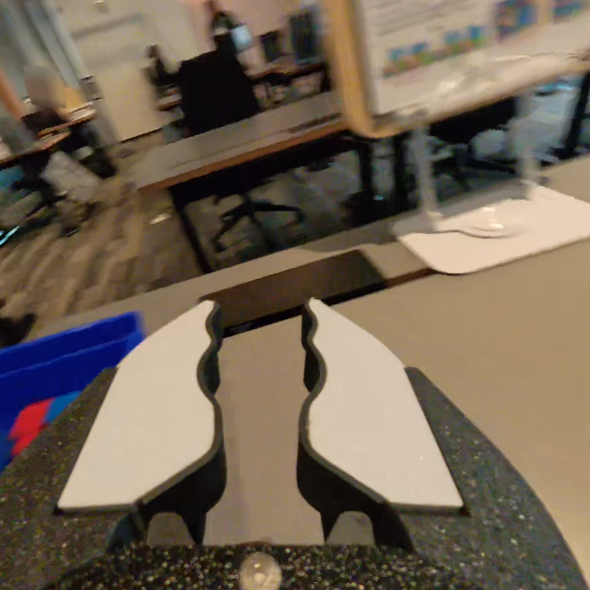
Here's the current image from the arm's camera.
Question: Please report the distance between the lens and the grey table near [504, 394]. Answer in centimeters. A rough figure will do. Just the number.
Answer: 31

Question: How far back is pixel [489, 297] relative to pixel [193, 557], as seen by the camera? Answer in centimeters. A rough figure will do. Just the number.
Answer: 36

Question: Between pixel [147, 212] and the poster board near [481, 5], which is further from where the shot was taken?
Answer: pixel [147, 212]

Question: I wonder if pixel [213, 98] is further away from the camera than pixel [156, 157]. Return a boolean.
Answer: true

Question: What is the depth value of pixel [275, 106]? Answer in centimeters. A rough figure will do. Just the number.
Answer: 394

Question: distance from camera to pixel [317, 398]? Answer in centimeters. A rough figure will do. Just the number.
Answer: 8

